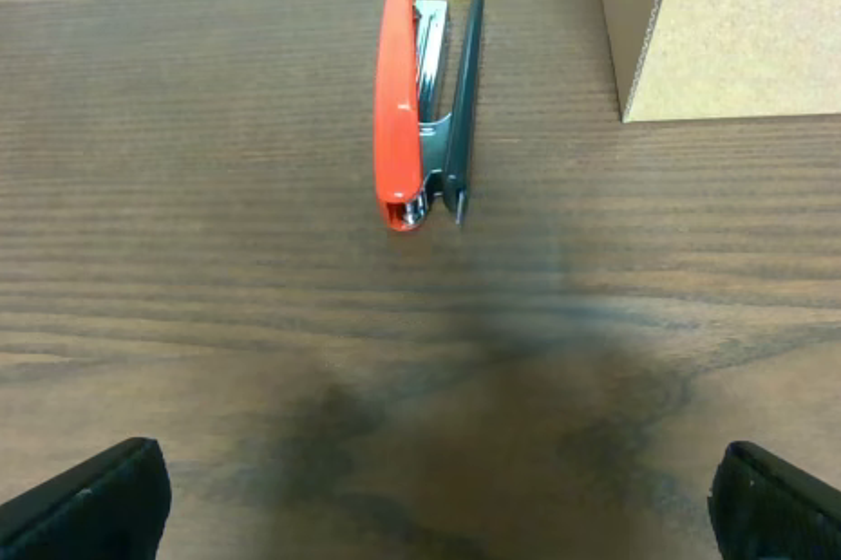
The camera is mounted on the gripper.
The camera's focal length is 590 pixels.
Q: How should I move — left/right, up/down — so the gripper aims at the red stapler? I need it in m. Roughly is fine.
A: 0.00 meters left, then 0.02 meters up
Q: Tell me how much farther the gripper must advance to line up with the red stapler. I need it in m. Roughly is fine.
A: 0.13 meters
